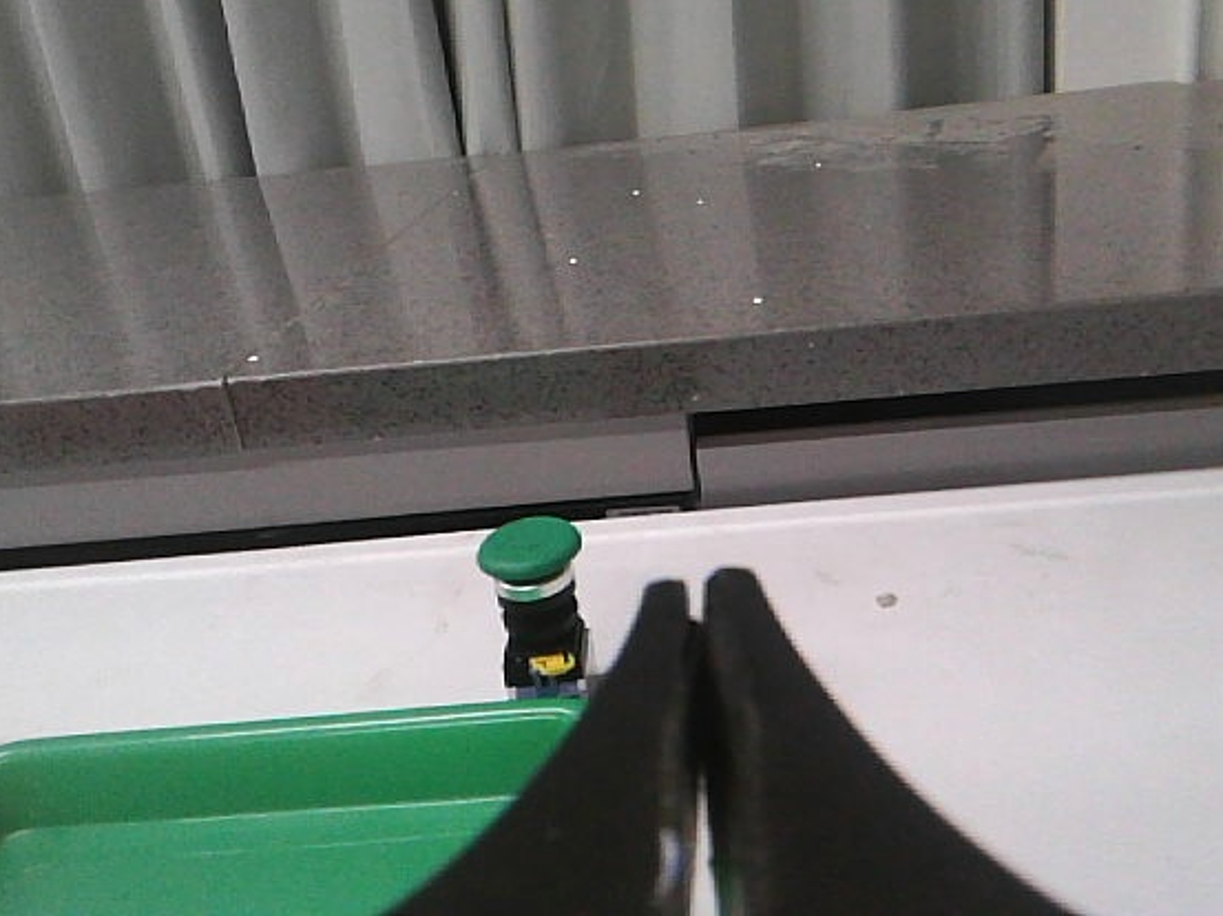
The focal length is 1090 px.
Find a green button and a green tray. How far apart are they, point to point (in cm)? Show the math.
Green button: at (531, 549), depth: about 39.7 cm
Green tray: at (315, 815), depth: about 39.1 cm
Gap across the image: about 12.0 cm
Depth gap = 39.7 - 39.1 = 0.6 cm
Straight-line distance = sqrt(gap across the image^2 + depth gap^2) = sqrt(12.0^2 + 0.6^2) = 12.0 cm
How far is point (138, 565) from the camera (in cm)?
58.0
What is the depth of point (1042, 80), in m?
1.094
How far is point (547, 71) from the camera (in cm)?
111.2
